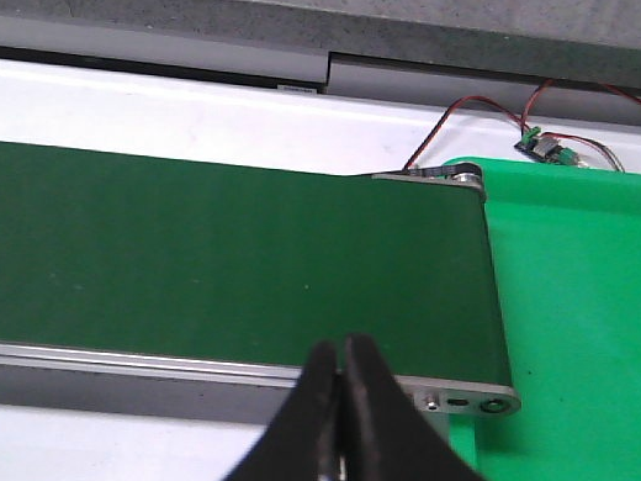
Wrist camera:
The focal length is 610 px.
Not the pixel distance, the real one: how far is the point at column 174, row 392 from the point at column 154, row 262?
7.4 centimetres

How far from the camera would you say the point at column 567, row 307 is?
43.2 centimetres

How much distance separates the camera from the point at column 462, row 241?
38.0 centimetres

